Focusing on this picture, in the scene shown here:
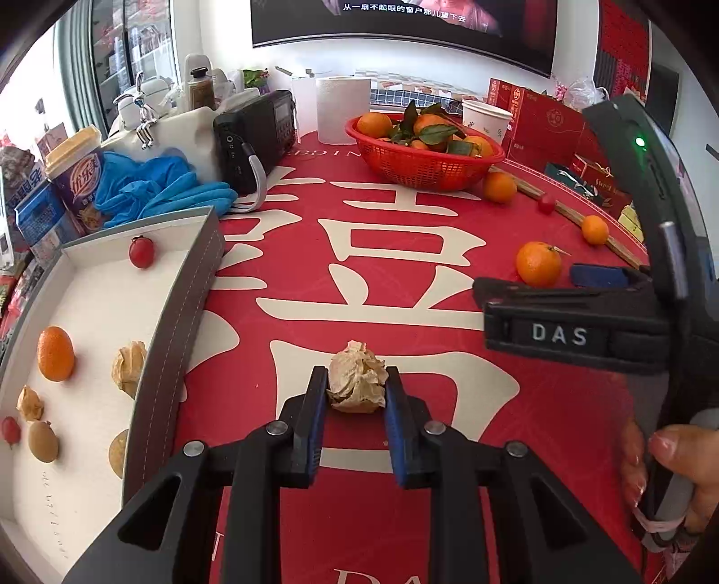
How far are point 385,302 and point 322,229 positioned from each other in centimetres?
8.2

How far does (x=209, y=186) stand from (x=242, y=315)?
14.1 centimetres

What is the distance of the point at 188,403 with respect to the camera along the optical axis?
0.12m

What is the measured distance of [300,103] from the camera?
296 mm

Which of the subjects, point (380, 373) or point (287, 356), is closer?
point (380, 373)

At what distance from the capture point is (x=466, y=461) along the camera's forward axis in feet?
0.20

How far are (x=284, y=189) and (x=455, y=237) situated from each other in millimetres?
165

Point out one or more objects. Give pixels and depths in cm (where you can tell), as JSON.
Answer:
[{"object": "husked groundcherry", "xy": [357, 383], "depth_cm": 10.2}, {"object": "red tablecloth", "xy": [404, 279], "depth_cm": 17.0}, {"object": "white tray", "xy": [89, 315]}]

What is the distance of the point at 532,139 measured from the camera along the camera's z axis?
92.4cm

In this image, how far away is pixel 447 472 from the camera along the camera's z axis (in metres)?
0.06

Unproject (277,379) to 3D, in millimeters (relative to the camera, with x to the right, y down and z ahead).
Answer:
(-37, 35, 128)

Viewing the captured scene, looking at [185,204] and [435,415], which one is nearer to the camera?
[435,415]

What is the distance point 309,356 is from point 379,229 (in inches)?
4.47

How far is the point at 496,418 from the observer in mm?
114

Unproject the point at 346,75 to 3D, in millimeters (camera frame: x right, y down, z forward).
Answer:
(-36, -1397, 1229)

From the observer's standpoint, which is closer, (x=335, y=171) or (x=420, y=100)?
(x=335, y=171)

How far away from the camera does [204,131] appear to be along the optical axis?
18.7cm

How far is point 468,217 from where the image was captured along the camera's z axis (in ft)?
0.72
